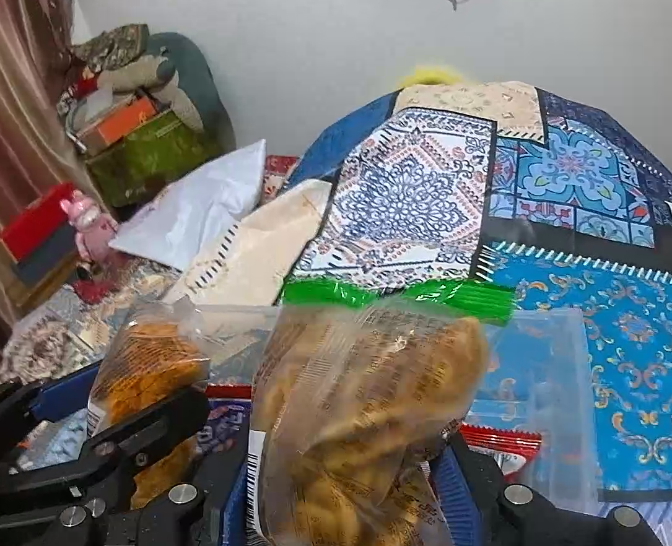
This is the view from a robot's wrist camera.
How far is it from the surface at (186,418) over to the surface at (402,383)? Answer in a sentence.
The vector from the surface at (186,418) to the surface at (402,383) has a length of 0.087 metres.

Is the surface at (186,418) nearer the camera than the surface at (342,18), or is it the reverse? Answer in a sentence.
Between the surface at (186,418) and the surface at (342,18), the one more in the foreground is the surface at (186,418).

If I'm looking through this camera, how far away is the surface at (307,217)? Answer in a sentence.
Looking through the camera, the surface at (307,217) is about 0.425 metres away.

Give me the range from the camera to the surface at (402,383). Answer in a sentence.
From where the picture was taken, the surface at (402,383) is about 0.085 metres away.

